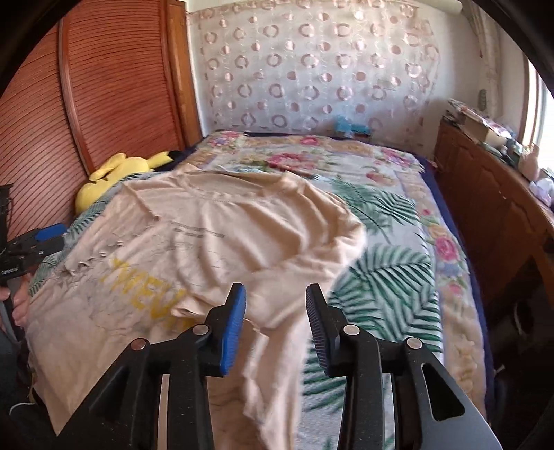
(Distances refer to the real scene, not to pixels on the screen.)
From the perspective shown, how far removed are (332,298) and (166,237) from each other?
237 millimetres

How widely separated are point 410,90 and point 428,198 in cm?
115.8

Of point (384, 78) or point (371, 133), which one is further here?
point (371, 133)

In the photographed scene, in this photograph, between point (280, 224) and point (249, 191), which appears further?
point (249, 191)

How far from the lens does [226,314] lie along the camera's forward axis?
0.09m

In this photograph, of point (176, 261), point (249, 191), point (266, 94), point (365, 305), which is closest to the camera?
point (365, 305)

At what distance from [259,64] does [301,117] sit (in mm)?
639

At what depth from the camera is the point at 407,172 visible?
95.1 centimetres

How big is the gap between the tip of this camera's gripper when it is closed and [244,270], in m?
0.11

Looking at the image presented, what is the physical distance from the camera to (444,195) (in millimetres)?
1292

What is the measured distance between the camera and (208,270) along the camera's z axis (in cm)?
23.9

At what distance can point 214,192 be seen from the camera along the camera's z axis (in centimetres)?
35.8

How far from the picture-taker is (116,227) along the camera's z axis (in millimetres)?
312

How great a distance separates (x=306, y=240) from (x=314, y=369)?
0.491ft

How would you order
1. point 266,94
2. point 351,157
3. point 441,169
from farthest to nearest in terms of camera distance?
1. point 266,94
2. point 441,169
3. point 351,157

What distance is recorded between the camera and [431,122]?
1273mm

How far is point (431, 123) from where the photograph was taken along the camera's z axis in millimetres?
1284

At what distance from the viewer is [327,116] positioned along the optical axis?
1642 mm

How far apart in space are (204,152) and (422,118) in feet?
5.68

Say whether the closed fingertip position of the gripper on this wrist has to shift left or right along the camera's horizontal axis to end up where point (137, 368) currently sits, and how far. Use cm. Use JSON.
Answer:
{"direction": "left", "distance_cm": 4.8}

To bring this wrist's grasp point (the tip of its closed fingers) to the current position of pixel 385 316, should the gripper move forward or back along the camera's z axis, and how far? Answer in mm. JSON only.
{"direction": "forward", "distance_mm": 58}

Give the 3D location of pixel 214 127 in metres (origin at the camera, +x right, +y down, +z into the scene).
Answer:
(-0.636, -1.166, 2.028)

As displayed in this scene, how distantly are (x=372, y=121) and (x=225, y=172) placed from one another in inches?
66.52

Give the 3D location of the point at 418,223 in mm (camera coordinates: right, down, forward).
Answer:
(236, -23, 299)

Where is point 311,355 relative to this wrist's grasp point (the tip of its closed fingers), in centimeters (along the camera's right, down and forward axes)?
(3.2, 6.7, 4.0)

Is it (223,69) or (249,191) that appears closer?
(249,191)

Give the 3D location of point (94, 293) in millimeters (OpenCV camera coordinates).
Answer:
(-251, 77, 218)
